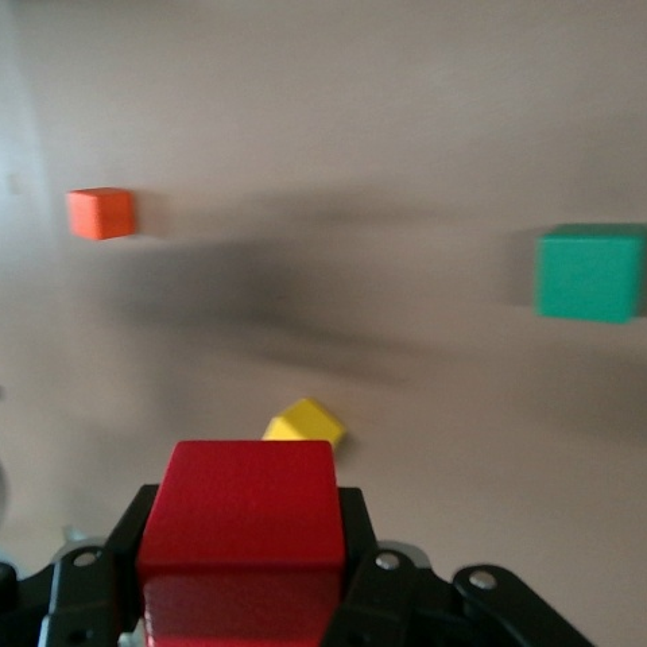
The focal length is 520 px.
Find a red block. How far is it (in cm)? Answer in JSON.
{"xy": [241, 560], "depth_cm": 11.7}
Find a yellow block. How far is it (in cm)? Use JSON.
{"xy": [305, 421], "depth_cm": 49.4}
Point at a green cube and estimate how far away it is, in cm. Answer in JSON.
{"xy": [589, 263], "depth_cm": 28.7}
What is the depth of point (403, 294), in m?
0.420
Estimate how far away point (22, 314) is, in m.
0.859
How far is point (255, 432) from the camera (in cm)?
58.0
